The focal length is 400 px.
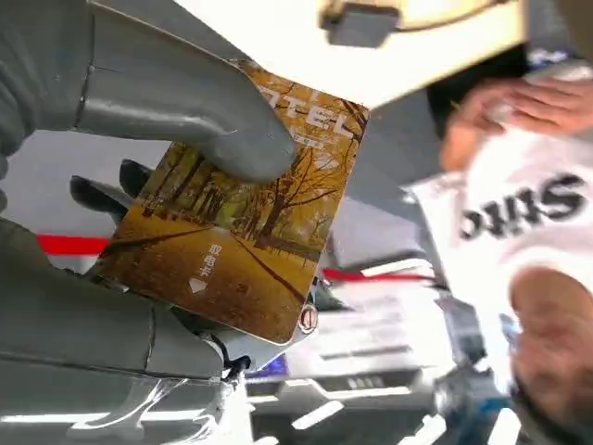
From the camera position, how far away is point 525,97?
65.5cm

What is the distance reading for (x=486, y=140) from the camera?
0.799 meters

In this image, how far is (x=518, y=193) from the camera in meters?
0.866

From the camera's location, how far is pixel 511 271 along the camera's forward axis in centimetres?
85.8

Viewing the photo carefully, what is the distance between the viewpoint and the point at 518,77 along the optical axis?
2.226 feet

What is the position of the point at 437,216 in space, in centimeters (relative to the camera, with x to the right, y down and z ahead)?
(32.5, -1.4, 93.7)

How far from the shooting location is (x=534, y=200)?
85.5 centimetres

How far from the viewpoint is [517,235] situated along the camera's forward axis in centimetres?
86.6

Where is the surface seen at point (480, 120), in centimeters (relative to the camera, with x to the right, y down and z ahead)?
(33.5, -18.5, 74.3)

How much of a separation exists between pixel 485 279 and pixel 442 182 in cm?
23.7

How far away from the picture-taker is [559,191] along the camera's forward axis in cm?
83.5

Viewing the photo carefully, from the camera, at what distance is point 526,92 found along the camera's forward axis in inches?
25.71

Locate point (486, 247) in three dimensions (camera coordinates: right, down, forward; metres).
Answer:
(0.415, 0.056, 0.888)

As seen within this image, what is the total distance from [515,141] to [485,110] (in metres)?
0.129

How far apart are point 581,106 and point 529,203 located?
28.2 centimetres
